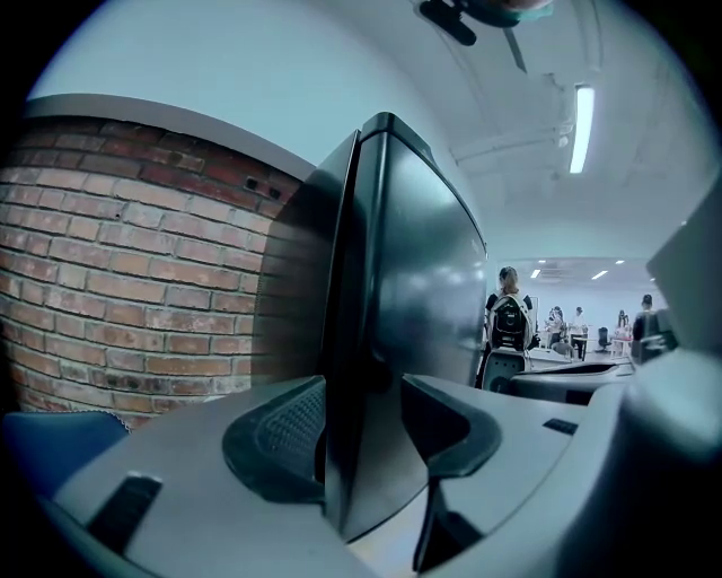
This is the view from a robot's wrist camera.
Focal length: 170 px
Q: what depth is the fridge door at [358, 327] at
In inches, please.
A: Judging by eye, the fridge door at [358, 327] is 3.8 inches from the camera.
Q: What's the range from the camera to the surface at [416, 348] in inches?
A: In camera coordinates, the surface at [416, 348] has a depth of 4.6 inches.
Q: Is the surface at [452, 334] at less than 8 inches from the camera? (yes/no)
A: yes
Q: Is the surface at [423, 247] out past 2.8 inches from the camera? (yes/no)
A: yes
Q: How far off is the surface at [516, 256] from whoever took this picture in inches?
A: The camera sees the surface at [516, 256] at a depth of 91.6 inches.
